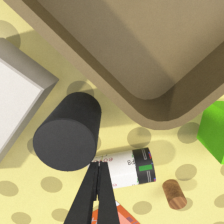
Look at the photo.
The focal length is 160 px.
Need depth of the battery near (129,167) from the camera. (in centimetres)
14.8

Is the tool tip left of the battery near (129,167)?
Yes

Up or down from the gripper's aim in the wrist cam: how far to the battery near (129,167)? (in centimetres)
down: 1.7

